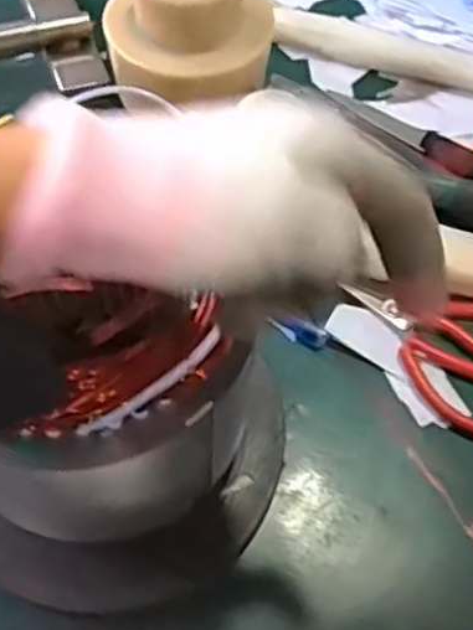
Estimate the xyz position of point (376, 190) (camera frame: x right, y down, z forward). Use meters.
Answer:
(0.042, -0.038, 0.228)

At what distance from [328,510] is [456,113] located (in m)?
0.329

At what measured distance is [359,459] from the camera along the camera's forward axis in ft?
1.441

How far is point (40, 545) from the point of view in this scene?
1.279 ft

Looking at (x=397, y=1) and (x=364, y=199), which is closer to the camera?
(x=364, y=199)

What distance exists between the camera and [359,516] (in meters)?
0.423

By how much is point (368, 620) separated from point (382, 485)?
73 millimetres

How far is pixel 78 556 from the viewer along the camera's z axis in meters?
0.383

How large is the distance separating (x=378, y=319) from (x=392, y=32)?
10.59 inches

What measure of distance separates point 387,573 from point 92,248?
28.9 centimetres

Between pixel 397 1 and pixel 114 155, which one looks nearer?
pixel 114 155

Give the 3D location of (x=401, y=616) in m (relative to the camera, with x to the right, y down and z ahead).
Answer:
(0.086, 0.158, 0.399)

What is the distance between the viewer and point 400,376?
0.467 metres

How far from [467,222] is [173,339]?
0.282m

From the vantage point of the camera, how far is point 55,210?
7.34 inches

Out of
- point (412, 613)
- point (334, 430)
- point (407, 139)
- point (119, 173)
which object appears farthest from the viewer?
point (407, 139)

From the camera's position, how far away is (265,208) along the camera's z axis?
0.646 ft

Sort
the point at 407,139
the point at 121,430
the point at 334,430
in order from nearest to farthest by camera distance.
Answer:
the point at 121,430 < the point at 334,430 < the point at 407,139

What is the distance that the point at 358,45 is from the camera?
0.602m

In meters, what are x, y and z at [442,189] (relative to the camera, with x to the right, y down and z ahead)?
(0.133, -0.081, 0.489)

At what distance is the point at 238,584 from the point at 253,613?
0.053ft

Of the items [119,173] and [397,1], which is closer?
[119,173]

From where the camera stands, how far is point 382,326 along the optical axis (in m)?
0.478
